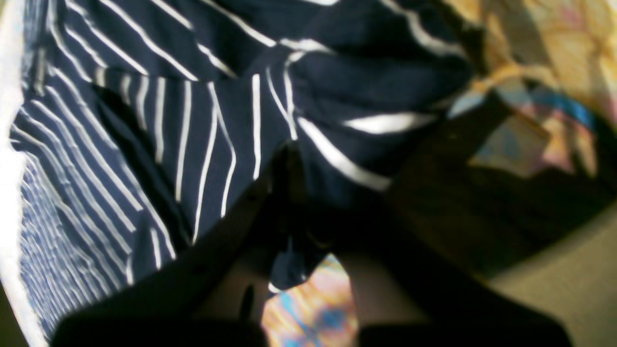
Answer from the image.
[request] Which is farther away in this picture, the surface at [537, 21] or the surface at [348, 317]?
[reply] The surface at [348, 317].
